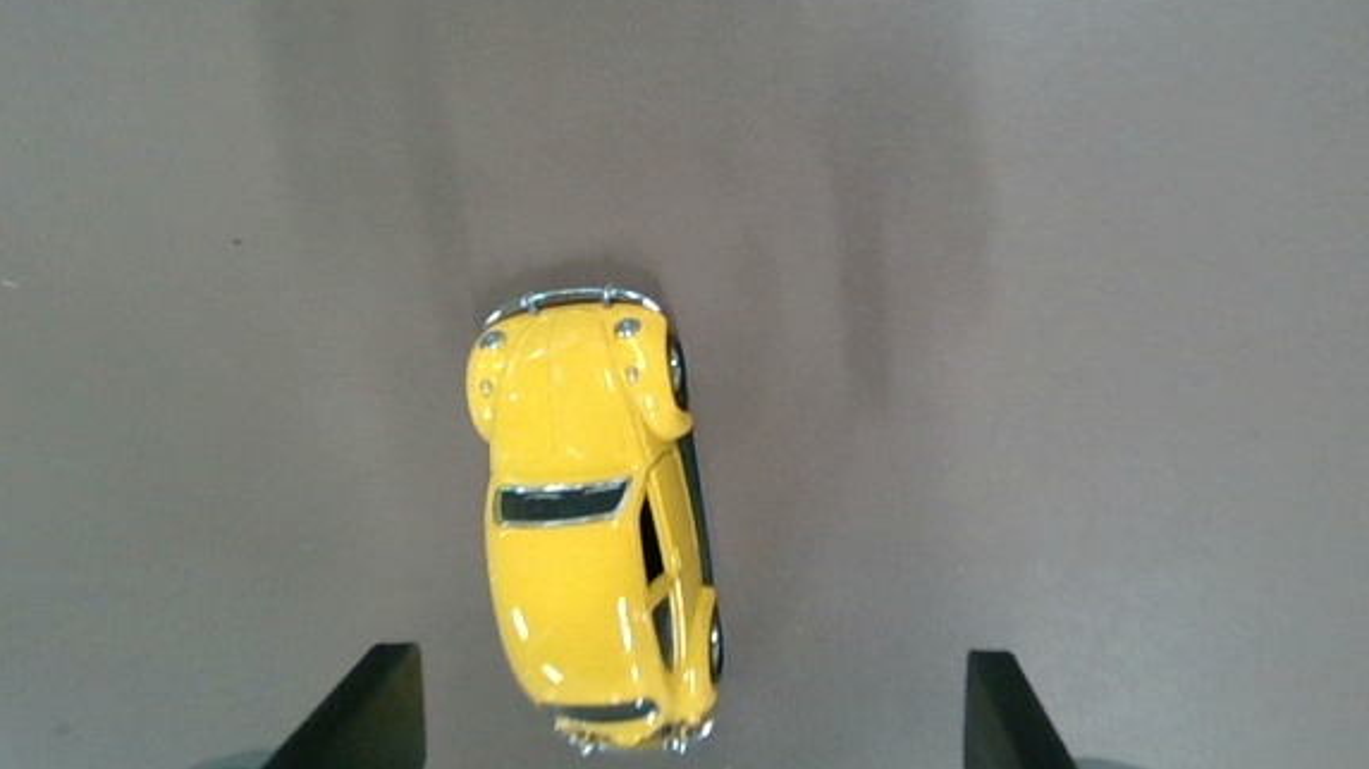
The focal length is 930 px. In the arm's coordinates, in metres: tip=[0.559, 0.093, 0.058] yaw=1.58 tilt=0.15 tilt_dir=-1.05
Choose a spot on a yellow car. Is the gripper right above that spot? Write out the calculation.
Yellow car: at (600, 574)
Going straight down, the gripper lands at: (746, 541)
Gap right in the picture ≈ -0.025 m
Gap up in the picture ≈ 0.006 m (measured parallel to the ground, though from here the point appears below the landing spot)
Picture right, in the arm's axes = (cos(yaw), sin(yaw)) = (cos(1.58), sin(1.58)) = (-0.009, 1.000)
Picture up, in the arm's axes = (-sin(yaw), cos(yaw)) = (-1.000, -0.009)
Move = gap right × picture right + gap up × picture up = -0.025 × (-0.009, 1.000) + 0.006 × (-1.000, -0.009) = (-0.006, -0.025) m
Target = tip + move = (0.559, 0.093) + (-0.006, -0.025) = (0.553, 0.068) m
Distance to move = √((-0.006)² + (-0.025)²) = 0.026 m
Lined up (within 0.02 m)? 0.026 ≥ 0.02, so no
